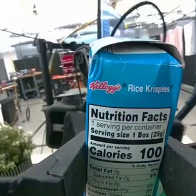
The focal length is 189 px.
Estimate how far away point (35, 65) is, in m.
5.330
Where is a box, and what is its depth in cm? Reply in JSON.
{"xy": [94, 179], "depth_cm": 9.0}
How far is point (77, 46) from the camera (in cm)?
115.9
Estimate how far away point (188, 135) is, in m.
2.668
